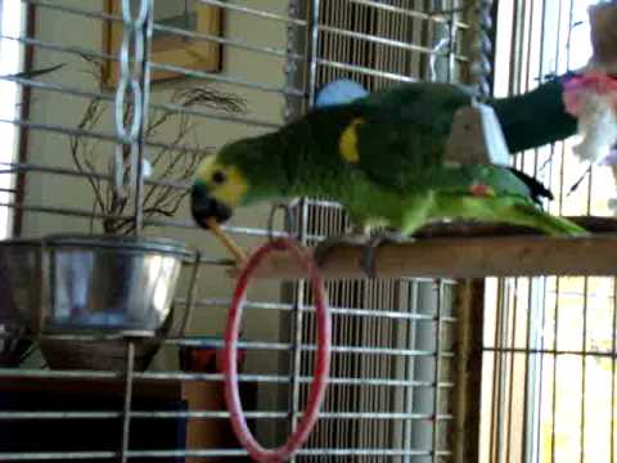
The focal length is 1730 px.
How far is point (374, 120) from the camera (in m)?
1.439
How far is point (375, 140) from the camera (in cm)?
143.1
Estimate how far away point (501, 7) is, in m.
1.951
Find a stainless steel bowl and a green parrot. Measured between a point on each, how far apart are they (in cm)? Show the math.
Stainless steel bowl: at (108, 283), depth ≈ 137.2 cm
Green parrot: at (392, 162), depth ≈ 143.1 cm
Difference in the image plane ≈ 24.9 cm
Depth difference = 143.1 - 137.2 = 5.9 cm
Distance = √(difference in the image plane² + depth difference²) = √(24.9² + 5.9²) = 25.6 cm
